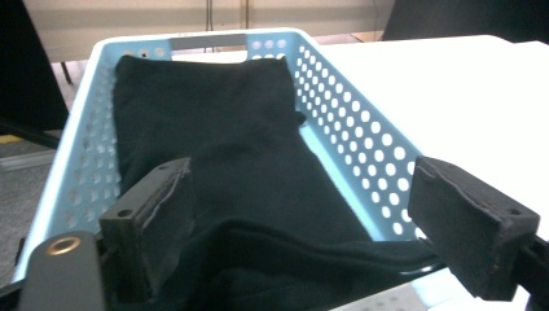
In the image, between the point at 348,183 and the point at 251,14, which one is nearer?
the point at 348,183

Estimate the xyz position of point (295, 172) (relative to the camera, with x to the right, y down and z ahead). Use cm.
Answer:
(1.9, 1.6, 24.7)

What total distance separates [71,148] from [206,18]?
1.38 metres

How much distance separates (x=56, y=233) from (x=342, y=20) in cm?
184.8

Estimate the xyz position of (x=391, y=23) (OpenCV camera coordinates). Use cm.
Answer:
(62.9, -69.8, 148.8)

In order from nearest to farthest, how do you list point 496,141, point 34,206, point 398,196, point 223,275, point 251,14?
point 223,275 < point 398,196 < point 496,141 < point 34,206 < point 251,14

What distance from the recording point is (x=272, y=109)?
28.3 cm

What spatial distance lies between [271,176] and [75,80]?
5.964 feet

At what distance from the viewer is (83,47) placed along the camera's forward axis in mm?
1222

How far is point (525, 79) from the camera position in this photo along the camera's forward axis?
0.47 metres

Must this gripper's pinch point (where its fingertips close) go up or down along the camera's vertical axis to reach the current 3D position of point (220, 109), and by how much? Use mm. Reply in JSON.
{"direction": "up", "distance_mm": 51}

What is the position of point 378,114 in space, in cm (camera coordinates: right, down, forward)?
(7.8, -3.0, 20.9)

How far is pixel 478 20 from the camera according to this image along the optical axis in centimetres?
131.3

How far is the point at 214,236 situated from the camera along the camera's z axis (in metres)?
0.18

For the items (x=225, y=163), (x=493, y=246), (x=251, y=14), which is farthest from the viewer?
(x=251, y=14)

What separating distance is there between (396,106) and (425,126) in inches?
1.85

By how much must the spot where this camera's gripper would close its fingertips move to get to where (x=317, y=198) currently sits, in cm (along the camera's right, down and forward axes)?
(2.5, 3.0, 11.8)

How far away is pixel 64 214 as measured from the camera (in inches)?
5.34

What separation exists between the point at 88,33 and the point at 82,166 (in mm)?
1347

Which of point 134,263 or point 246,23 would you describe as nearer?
point 134,263

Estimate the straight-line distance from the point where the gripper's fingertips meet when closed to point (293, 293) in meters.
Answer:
0.10

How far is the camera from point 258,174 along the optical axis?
0.783ft

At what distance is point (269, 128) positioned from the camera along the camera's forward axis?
273mm

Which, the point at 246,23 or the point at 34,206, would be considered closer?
the point at 34,206

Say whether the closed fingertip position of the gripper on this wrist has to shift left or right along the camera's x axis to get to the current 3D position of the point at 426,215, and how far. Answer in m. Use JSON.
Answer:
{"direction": "right", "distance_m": 0.037}

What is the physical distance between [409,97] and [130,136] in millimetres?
353

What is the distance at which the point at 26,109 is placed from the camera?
1008 millimetres
